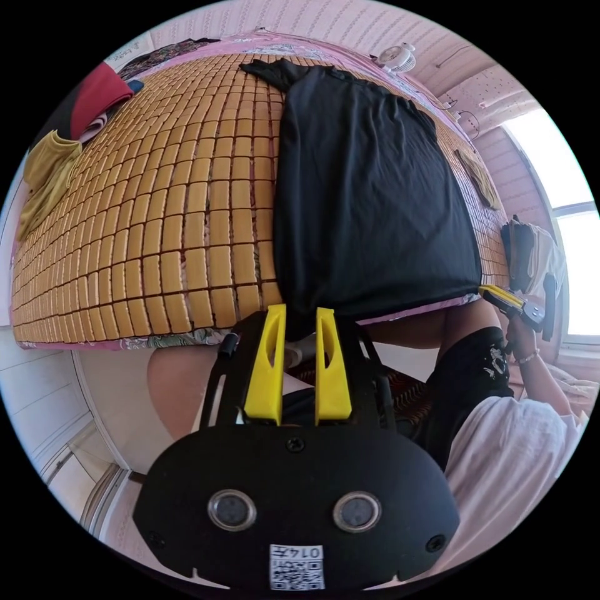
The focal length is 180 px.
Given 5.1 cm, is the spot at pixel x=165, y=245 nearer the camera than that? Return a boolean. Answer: false
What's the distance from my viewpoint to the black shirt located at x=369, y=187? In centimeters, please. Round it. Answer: 18 cm
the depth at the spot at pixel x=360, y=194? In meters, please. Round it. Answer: 0.18 m
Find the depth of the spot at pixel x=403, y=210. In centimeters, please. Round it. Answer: 20 cm
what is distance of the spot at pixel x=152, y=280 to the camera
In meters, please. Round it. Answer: 0.13 m
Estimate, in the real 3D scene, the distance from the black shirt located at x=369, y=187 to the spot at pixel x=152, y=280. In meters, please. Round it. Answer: 0.26 m
